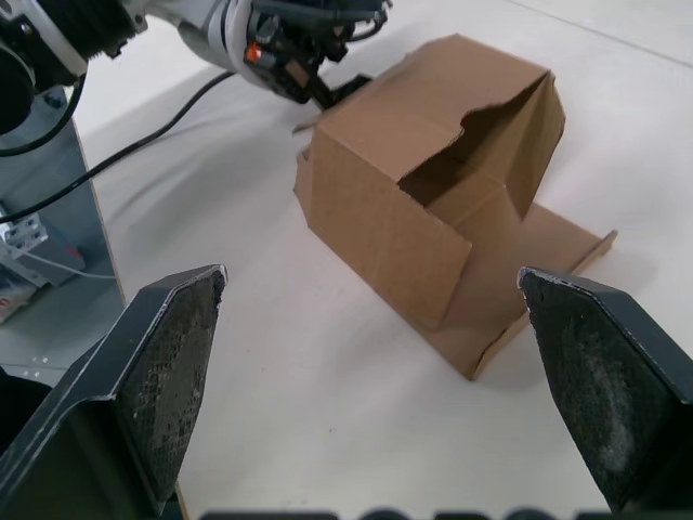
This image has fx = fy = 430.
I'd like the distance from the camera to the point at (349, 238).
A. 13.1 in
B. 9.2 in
B
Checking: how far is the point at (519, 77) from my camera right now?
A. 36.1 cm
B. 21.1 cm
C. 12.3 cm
B
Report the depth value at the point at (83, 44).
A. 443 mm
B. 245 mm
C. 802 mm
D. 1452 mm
B
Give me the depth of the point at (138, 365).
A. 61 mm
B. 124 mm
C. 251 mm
A
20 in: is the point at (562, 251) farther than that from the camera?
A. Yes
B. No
B
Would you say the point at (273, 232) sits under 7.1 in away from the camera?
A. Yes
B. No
B
